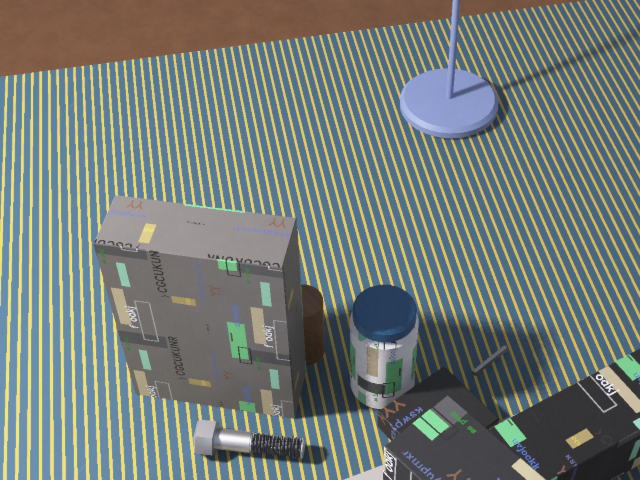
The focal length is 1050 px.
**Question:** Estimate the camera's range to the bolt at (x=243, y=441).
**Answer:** Around 972 millimeters.

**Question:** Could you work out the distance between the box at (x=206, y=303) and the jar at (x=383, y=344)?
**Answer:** Around 163 millimeters.

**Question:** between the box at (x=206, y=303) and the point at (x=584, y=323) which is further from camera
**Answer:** The point at (x=584, y=323).

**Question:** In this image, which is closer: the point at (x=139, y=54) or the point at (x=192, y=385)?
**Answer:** The point at (x=192, y=385).

